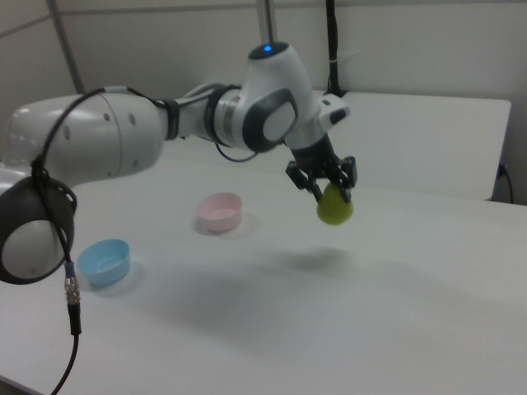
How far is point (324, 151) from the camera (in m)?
0.904
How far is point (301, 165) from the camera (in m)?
0.927
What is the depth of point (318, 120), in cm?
86.1
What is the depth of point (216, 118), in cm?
80.6
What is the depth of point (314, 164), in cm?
91.3
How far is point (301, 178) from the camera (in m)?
1.018
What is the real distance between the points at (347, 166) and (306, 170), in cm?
8.6
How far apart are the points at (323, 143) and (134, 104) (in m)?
0.378
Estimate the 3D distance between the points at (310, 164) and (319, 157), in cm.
2.1
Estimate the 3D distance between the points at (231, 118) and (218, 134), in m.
0.052
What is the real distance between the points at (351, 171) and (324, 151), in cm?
6.8
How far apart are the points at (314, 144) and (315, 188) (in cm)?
14.3
